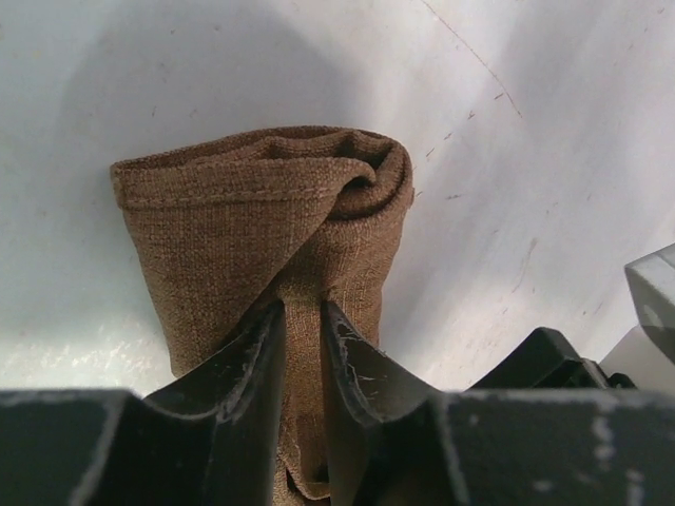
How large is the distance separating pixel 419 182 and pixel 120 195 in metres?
0.126

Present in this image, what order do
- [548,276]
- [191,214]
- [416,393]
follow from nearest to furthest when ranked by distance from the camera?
[416,393], [191,214], [548,276]

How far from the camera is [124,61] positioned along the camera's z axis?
0.319ft

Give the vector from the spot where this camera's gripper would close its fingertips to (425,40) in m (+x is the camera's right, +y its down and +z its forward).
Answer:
(0.044, -0.092, 0.010)

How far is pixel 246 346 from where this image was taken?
9.8 centimetres

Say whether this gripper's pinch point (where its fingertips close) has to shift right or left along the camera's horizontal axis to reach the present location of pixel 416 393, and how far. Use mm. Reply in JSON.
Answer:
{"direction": "right", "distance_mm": 27}

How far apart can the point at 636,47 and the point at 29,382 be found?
13.47 inches

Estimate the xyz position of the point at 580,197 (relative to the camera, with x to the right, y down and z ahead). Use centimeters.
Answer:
(16.9, -3.9, 33.1)

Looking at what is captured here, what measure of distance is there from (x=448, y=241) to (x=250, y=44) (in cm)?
14.8

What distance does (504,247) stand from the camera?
28.2cm

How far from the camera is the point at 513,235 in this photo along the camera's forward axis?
0.922ft

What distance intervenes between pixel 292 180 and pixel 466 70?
0.115 meters

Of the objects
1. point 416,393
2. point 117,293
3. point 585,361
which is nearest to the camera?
point 416,393

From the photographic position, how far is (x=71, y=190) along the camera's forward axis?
10.1 centimetres

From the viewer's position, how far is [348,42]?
0.137 metres

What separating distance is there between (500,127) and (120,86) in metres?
0.173

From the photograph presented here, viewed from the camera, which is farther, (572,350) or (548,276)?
(548,276)

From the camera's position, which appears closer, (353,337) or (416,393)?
(416,393)

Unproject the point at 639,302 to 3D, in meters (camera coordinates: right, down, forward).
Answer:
(0.108, 0.018, 0.171)

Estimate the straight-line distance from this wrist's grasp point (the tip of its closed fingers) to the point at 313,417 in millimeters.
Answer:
39

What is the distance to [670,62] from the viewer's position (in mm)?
326

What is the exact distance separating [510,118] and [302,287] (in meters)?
0.147

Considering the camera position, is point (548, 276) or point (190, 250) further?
point (548, 276)

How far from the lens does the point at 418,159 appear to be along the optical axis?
0.607 feet

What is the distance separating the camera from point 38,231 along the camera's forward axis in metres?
0.100

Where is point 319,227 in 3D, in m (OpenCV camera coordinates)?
(-0.005, -0.006, 0.114)

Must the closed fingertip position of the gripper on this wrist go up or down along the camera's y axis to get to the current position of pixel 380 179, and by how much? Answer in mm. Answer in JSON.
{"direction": "up", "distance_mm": 37}
